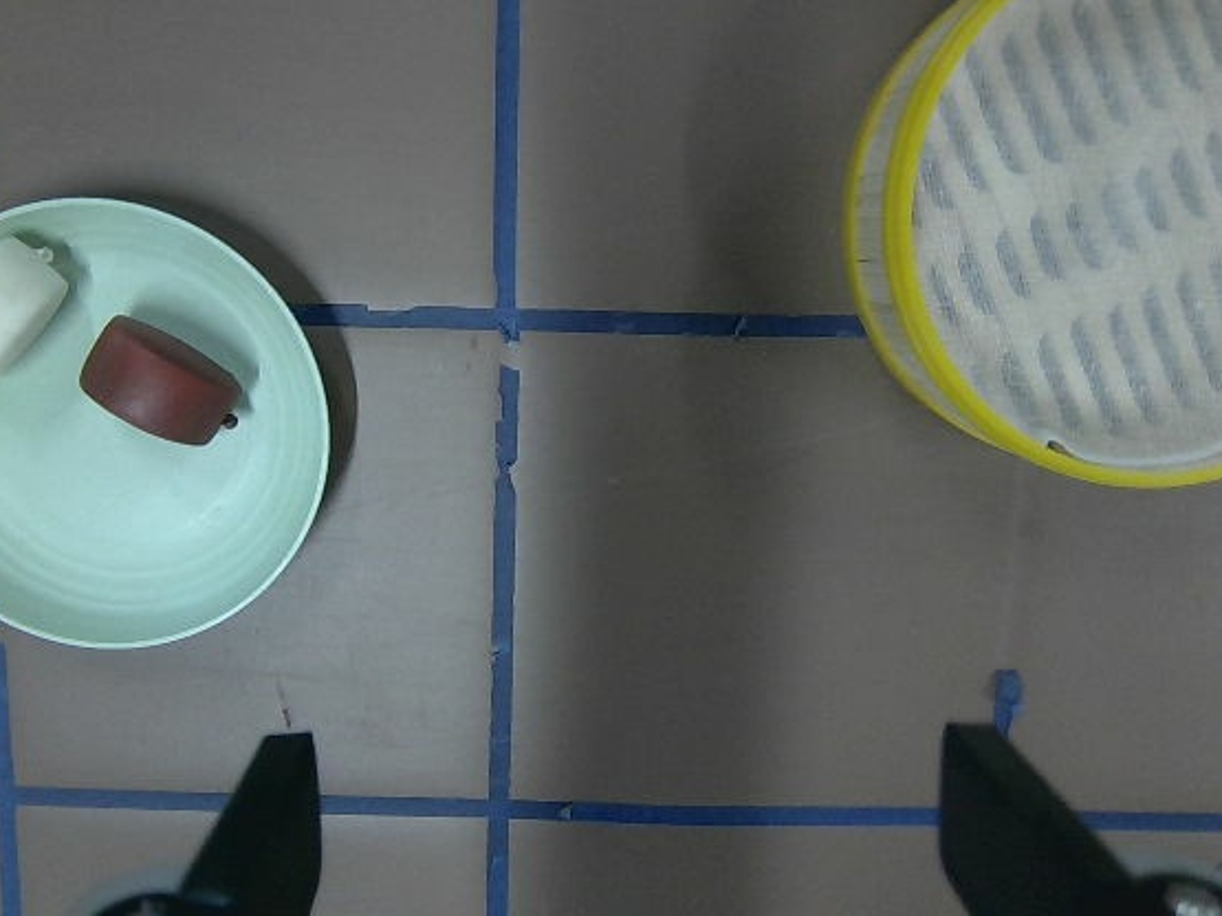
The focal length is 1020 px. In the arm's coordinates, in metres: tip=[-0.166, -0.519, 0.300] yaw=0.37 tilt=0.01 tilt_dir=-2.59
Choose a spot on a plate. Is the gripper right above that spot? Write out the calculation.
Plate: at (95, 564)
Where the gripper would land: (580, 437)
Offset right in the image: about -0.228 m
Offset up in the image: about -0.054 m
Image right, in the arm's axes = (cos(yaw), sin(yaw)) = (cos(0.37), sin(0.37)) = (0.932, 0.362)
Image up, in the arm's axes = (-sin(yaw), cos(yaw)) = (-0.362, 0.932)
Move = offset right * image right + offset up * image up = -0.228 * (0.932, 0.362) + (-0.054) * (-0.362, 0.932) = (-0.193, -0.133) m
New position = tip + move = (-0.166, -0.519) + (-0.193, -0.133) = (-0.359, -0.652) m
Distance to move = sqrt((-0.193)^2 + (-0.133)^2) = 0.234 m
Lined up (within 0.02 m)? 0.234 >= 0.02, so no
